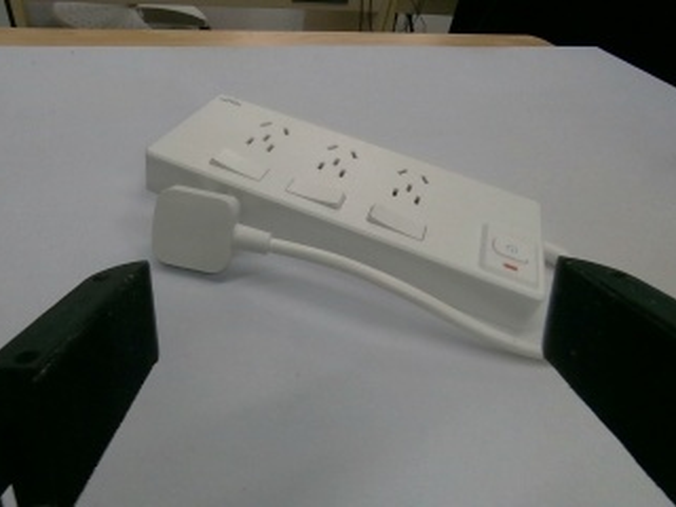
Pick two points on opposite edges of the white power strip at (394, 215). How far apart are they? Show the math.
Physical size: about 20.9 cm
Endpoints: (174, 130), (544, 274)
Size in the image = sqrt((544 - 174)^2 + (274 - 130)^2) = 397 px
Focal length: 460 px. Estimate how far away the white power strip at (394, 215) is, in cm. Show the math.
Depth = focal length * physical size / size in the image = 460 * 20.9 / 397 = 24.2 cm
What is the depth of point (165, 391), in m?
0.17
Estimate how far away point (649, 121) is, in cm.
47.1
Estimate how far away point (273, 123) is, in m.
0.28
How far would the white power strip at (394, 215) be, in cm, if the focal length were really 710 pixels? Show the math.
Depth = focal length * physical size / size in the image = 710 * 20.9 / 397 = 37.4 cm
